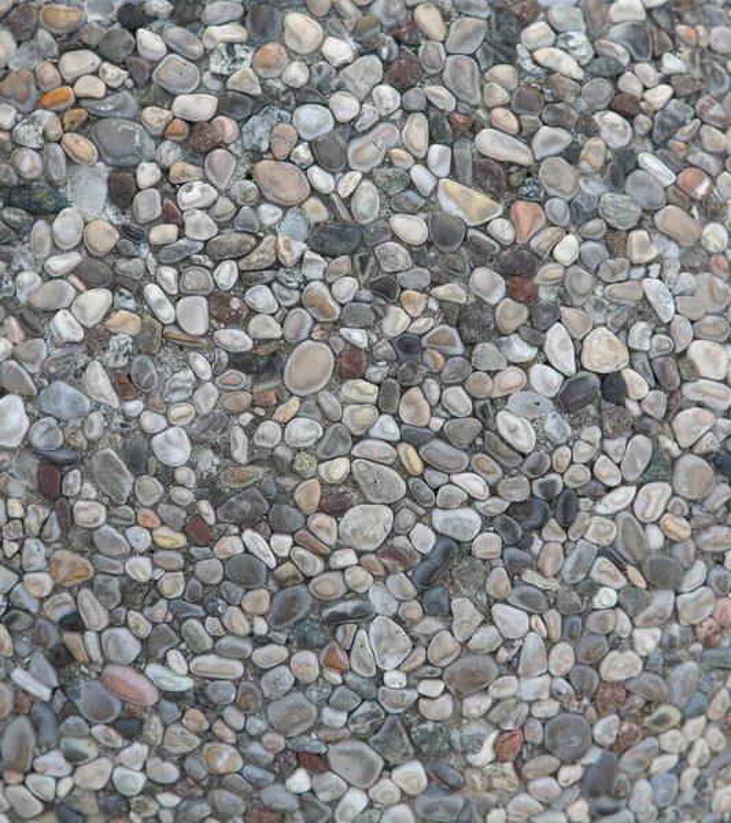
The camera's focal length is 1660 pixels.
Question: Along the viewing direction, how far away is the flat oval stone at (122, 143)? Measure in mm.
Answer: Around 647mm

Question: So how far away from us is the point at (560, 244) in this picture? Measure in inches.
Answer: Around 25.7in

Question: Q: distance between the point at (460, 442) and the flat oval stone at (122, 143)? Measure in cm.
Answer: Around 17.6cm

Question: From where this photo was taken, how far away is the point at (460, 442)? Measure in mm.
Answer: Around 645mm

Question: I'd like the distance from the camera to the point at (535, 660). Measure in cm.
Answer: Around 66.2cm

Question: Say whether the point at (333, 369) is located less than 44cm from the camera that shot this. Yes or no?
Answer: No

